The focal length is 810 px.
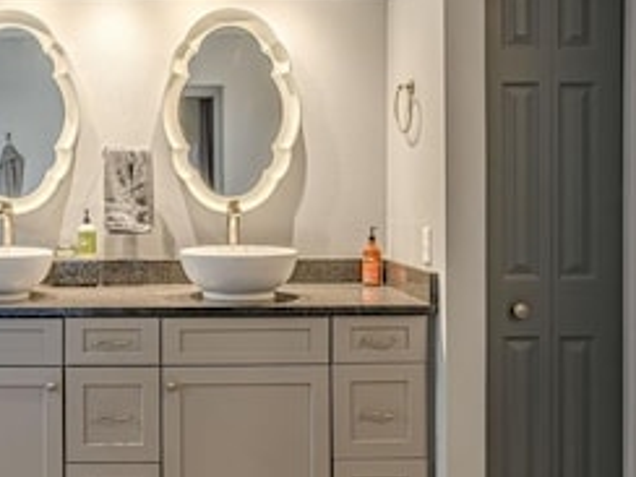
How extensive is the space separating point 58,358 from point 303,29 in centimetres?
171

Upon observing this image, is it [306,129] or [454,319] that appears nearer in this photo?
[454,319]

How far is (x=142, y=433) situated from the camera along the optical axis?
2.82 metres

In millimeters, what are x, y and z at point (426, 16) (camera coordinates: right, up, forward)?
(367, 795, 2987)

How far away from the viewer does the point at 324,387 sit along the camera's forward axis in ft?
9.61

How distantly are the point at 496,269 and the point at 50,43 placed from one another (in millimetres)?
1967

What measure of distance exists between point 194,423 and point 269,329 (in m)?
0.43

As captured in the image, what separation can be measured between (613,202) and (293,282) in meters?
1.24

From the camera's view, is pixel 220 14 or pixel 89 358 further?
pixel 220 14

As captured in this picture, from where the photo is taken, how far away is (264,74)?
11.3 feet

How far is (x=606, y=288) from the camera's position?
3004 millimetres

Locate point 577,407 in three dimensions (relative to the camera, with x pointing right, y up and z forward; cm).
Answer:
(86, -58, 302)

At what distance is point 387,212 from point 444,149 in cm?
72

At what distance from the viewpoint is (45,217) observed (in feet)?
10.9

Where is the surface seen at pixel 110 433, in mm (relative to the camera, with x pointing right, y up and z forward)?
(-739, -693, 2803)

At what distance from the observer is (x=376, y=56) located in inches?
138

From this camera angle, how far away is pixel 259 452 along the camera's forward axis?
114 inches

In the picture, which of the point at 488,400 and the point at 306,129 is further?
the point at 306,129

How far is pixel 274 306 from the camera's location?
114 inches

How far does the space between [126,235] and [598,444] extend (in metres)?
1.91

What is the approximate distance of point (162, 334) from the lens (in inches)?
111
